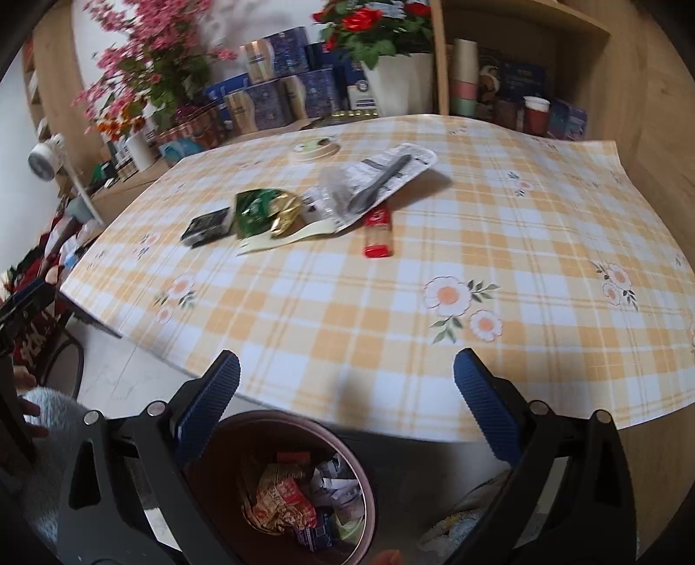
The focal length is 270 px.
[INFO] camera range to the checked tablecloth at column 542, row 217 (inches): 9.7
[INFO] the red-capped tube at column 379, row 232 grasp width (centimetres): 2.6
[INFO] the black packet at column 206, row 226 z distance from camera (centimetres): 29.1
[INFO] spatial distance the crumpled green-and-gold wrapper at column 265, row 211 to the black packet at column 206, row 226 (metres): 0.085
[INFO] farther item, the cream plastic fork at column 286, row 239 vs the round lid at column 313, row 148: round lid
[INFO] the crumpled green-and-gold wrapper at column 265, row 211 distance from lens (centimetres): 27.5
